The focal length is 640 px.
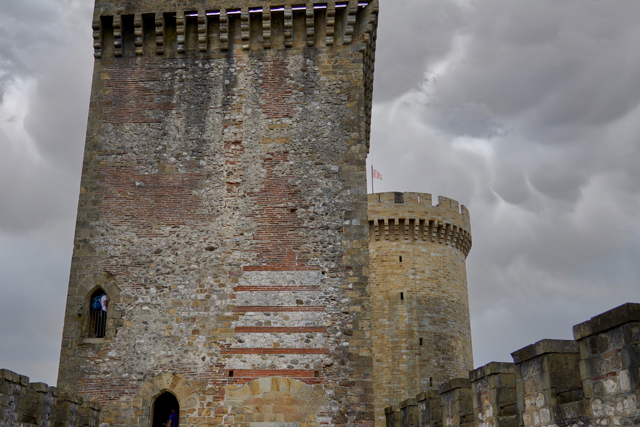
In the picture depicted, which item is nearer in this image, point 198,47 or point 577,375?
point 577,375

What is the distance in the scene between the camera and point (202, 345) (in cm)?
1419

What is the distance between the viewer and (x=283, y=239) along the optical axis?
589 inches

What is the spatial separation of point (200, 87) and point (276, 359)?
23.7ft

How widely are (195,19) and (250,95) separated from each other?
8.77 ft

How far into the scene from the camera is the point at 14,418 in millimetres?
9194

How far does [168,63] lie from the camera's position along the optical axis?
16665 mm

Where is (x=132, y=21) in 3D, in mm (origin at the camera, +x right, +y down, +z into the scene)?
(-4961, -5089, 16788)

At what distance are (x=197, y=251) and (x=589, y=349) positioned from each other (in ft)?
33.0

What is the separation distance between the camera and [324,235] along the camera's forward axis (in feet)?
49.1

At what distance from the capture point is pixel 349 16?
16599 mm

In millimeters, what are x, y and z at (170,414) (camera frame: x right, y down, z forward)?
(-3525, 4720, 14703)

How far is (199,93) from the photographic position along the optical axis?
16.3m

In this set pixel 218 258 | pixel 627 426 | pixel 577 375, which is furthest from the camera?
pixel 218 258

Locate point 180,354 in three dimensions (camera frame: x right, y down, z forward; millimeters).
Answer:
(-3145, 3174, 14140)

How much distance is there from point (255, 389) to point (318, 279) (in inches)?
112

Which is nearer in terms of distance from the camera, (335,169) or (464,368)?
(335,169)

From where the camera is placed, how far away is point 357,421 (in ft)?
44.6

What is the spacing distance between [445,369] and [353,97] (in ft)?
44.3

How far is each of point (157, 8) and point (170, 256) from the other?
6634mm

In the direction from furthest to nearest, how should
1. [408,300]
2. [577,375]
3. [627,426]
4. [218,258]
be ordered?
[408,300] → [218,258] → [577,375] → [627,426]

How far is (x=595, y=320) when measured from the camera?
6539 mm

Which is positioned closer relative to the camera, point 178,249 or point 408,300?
point 178,249
